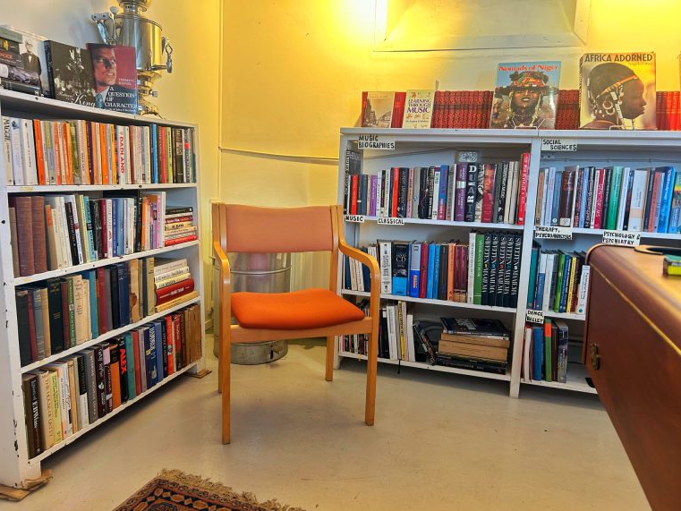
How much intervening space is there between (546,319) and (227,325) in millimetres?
1433

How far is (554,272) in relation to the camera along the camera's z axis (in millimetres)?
2140

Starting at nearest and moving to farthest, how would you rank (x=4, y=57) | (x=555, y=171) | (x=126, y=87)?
1. (x=4, y=57)
2. (x=126, y=87)
3. (x=555, y=171)

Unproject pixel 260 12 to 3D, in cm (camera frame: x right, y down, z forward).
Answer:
(-45, -136, 273)

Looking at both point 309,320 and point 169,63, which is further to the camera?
point 169,63

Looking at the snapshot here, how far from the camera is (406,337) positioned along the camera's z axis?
236cm

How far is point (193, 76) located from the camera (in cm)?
262

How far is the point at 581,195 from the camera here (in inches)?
82.3

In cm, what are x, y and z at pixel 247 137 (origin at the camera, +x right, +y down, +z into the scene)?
(-55, -69, 285)

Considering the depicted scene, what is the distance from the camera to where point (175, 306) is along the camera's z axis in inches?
82.6

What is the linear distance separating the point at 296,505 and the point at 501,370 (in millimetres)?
1214

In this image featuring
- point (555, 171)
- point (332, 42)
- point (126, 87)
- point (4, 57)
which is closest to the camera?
point (4, 57)

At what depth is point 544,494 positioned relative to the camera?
1.51m

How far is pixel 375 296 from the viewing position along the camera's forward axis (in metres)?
1.86

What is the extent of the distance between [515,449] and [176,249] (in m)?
1.58

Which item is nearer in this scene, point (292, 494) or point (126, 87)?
point (292, 494)

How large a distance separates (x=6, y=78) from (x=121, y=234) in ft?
2.01

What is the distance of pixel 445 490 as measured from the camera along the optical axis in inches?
59.4

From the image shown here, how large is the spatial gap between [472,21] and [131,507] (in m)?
2.51

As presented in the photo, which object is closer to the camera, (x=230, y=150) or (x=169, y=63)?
(x=169, y=63)

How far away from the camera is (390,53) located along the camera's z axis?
2.56 metres

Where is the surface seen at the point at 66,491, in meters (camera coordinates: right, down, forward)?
(-0.81, 0.70, 1.44)

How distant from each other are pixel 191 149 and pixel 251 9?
1101 mm
